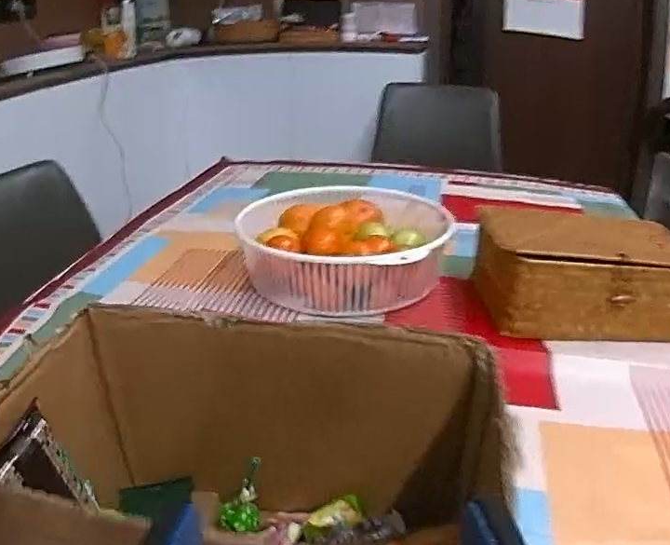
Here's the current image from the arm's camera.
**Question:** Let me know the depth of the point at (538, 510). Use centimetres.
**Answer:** The depth is 35.3 cm.

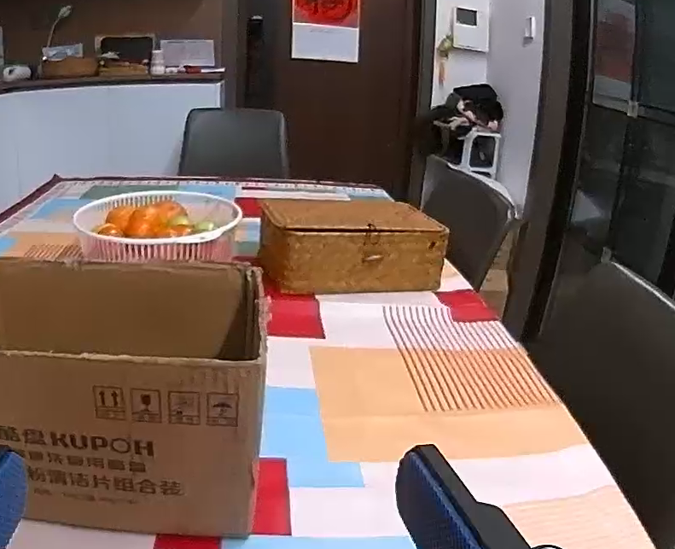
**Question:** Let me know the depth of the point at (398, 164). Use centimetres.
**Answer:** The depth is 268.8 cm.

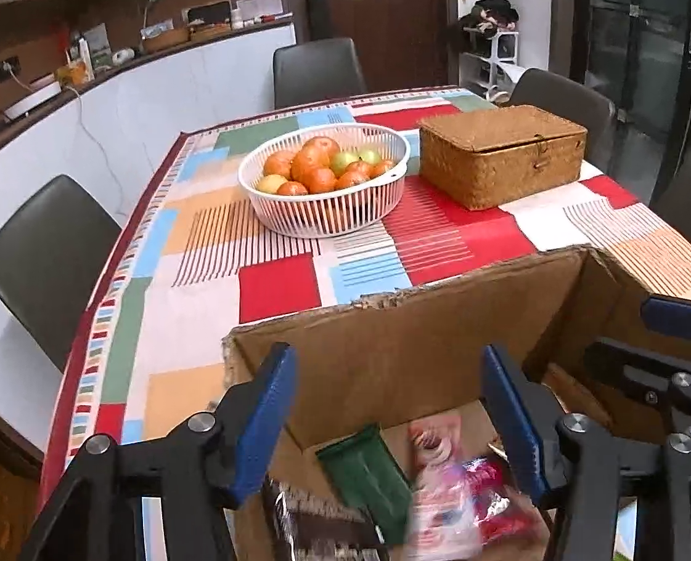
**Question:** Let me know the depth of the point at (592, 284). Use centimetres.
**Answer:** The depth is 20.9 cm.

